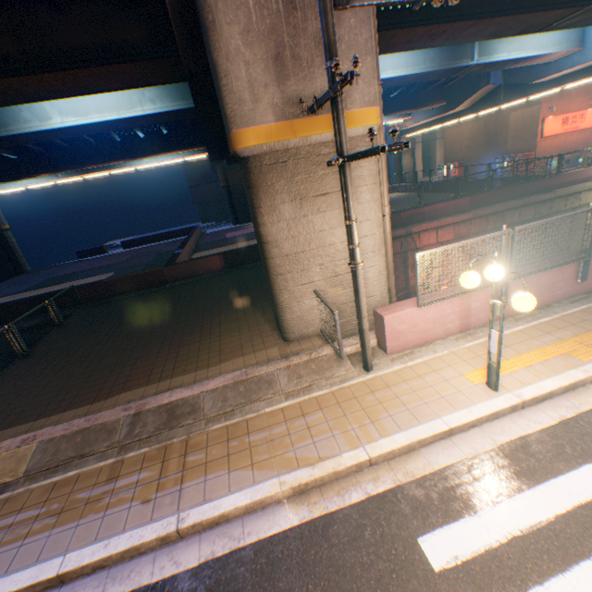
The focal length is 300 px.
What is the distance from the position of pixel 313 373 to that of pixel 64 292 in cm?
1289

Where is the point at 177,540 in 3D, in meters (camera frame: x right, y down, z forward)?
(-1.62, 3.33, 4.03)

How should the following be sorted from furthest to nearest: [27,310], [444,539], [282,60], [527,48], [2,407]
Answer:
[527,48] → [27,310] → [2,407] → [282,60] → [444,539]

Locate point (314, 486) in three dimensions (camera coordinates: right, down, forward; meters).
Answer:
(0.28, 2.79, 4.35)

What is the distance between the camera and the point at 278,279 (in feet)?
23.2

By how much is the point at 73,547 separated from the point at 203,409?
8.30 ft

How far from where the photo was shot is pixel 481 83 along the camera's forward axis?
922 inches

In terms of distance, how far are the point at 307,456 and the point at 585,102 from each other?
39612 mm

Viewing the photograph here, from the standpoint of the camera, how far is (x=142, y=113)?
13.1 meters

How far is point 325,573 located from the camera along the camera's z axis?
11.2 feet

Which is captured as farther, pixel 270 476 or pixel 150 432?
pixel 150 432

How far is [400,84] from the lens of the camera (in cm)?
1684

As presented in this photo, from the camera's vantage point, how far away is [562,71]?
1814 cm

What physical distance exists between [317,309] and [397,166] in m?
37.7

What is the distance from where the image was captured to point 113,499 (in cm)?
459

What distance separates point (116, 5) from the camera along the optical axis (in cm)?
788

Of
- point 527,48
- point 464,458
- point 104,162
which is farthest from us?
point 104,162

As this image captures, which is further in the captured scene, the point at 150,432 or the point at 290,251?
the point at 290,251

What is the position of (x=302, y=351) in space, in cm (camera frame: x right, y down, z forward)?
(16, 132, 700)

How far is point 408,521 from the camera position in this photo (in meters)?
3.75

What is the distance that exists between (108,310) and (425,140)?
57588 mm

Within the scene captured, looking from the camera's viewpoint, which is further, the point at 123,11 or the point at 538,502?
the point at 123,11

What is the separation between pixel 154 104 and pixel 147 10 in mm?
5583
